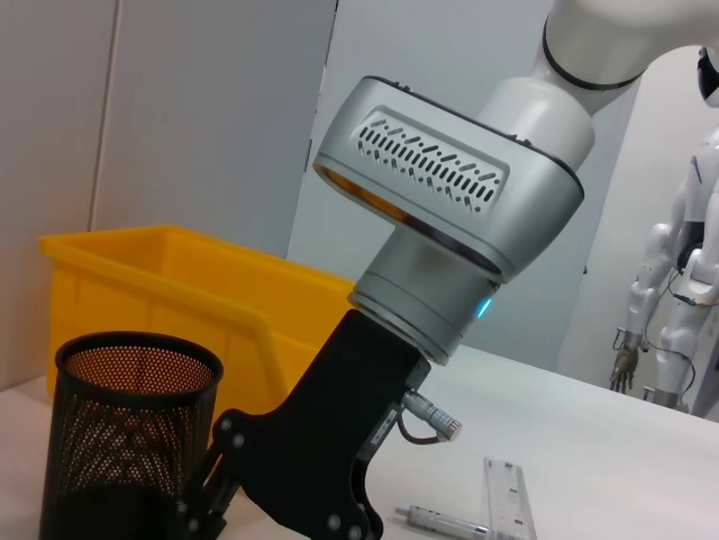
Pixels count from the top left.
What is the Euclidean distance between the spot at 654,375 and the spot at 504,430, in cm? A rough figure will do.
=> About 147 cm.
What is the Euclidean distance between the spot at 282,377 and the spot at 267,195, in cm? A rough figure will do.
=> About 45 cm.
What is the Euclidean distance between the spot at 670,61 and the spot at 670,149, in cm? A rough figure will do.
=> About 30 cm.
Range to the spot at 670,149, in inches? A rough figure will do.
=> The spot at 670,149 sits about 95 in away.
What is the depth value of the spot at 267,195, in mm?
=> It's roughly 840 mm from the lens.
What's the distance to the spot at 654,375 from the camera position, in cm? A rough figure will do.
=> The camera is 191 cm from the spot at 654,375.
